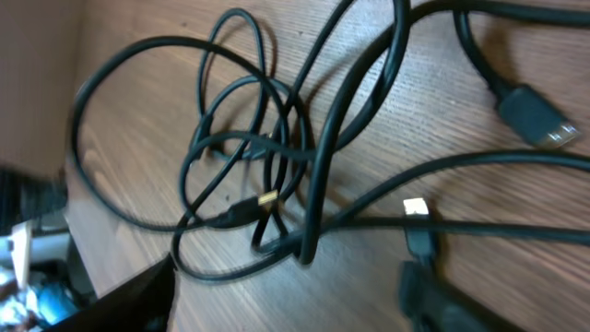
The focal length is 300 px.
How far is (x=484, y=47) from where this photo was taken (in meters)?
0.133

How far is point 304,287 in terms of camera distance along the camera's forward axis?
20.1 cm

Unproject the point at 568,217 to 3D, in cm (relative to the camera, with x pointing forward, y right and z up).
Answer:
(11.5, 10.7, -2.0)

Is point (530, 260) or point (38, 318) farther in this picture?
point (38, 318)

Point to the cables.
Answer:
(316,184)

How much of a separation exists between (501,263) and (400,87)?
95mm

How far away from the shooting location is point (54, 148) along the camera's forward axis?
61.3 centimetres

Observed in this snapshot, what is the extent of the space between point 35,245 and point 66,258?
0.266 m

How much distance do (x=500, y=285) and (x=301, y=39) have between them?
0.178 metres

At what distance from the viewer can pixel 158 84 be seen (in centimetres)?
34.4

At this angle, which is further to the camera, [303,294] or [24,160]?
[24,160]

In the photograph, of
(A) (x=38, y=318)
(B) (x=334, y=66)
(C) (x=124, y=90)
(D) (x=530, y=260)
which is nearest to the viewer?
(D) (x=530, y=260)

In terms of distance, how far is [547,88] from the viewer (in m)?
0.119

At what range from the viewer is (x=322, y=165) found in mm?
100

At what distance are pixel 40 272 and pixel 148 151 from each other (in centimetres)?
226.1

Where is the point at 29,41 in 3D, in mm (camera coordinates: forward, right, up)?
(518, -459, 216)

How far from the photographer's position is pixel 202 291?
0.283 meters

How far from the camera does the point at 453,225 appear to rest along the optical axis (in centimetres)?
13.9
